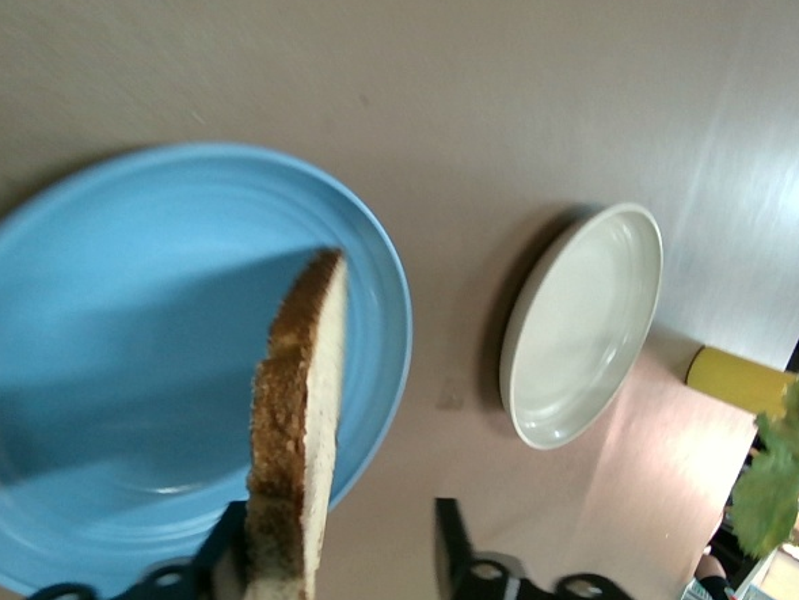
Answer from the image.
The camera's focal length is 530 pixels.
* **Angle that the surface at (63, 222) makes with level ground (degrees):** 39°
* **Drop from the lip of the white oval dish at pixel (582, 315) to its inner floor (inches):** 0.8 inches
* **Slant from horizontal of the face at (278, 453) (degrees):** 41°
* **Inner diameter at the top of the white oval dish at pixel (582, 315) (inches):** 7.3 inches
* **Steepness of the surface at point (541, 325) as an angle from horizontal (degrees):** 2°
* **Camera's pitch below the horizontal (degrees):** 44°
